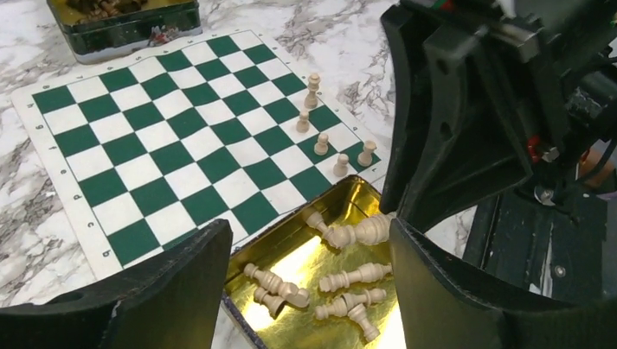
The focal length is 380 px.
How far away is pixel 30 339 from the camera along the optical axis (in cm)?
4.9

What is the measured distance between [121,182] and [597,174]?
0.582 m

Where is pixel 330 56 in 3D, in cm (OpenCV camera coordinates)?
(3.5, -17.8, 56.7)

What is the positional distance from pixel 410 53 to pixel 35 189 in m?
0.387

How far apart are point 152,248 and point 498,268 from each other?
0.352 m

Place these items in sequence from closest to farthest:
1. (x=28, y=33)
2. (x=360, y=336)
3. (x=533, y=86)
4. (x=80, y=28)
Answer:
1. (x=533, y=86)
2. (x=360, y=336)
3. (x=80, y=28)
4. (x=28, y=33)

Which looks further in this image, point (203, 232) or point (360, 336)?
point (360, 336)

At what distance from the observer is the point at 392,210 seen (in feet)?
0.759

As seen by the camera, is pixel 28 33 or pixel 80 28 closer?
pixel 80 28

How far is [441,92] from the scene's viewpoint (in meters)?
0.160

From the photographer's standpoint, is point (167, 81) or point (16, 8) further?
point (16, 8)

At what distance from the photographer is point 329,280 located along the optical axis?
1.116ft

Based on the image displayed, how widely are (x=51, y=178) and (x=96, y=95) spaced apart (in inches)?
4.90

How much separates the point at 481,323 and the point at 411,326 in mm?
52

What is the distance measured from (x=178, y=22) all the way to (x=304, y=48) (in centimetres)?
17.8

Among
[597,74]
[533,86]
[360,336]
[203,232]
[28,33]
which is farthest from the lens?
[28,33]

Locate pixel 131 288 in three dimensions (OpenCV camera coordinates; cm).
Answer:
(-3.8, 2.5, 8.1)

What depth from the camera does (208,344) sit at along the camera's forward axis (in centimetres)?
12.1

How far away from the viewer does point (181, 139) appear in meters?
0.439

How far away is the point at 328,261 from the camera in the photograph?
365mm

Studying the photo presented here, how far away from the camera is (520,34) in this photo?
13.1 centimetres

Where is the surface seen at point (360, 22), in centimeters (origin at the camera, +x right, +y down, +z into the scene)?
(8.9, -25.8, 63.3)

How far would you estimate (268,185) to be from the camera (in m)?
0.414
